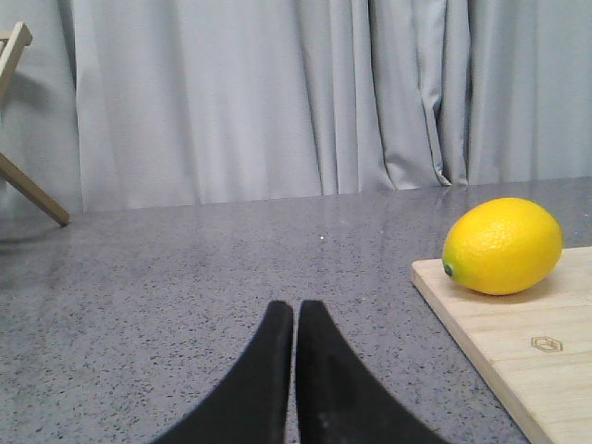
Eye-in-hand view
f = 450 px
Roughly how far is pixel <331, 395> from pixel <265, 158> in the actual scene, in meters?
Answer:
Just about 0.658 m.
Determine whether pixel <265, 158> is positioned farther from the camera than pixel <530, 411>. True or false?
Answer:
true
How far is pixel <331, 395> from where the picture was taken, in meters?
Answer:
It's about 0.073 m away.
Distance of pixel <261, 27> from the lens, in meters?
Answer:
Depth: 0.666 m.
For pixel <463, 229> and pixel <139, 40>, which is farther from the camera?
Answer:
Pixel <139, 40> is further away.
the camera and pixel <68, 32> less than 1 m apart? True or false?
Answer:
true
